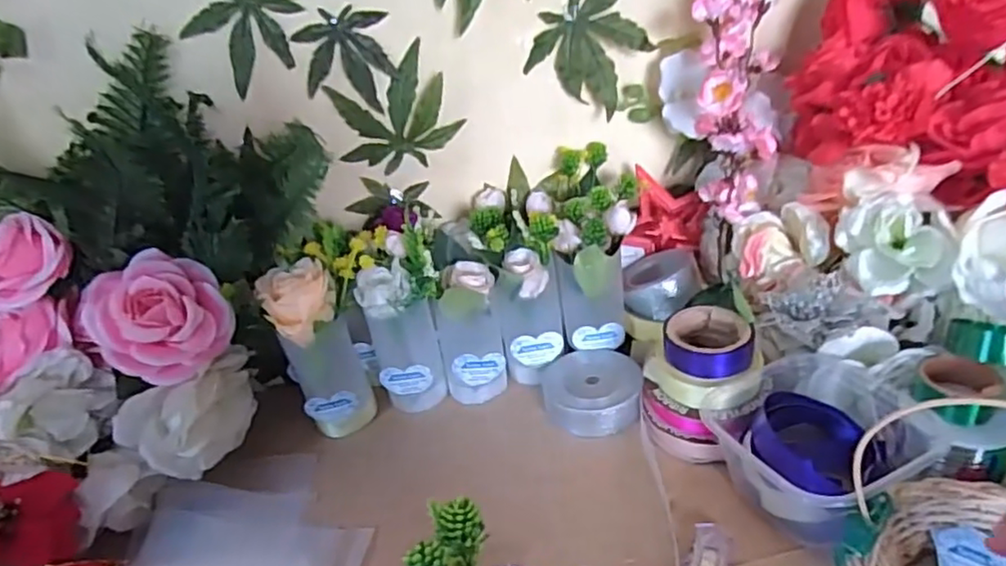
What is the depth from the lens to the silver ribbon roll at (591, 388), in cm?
53.1
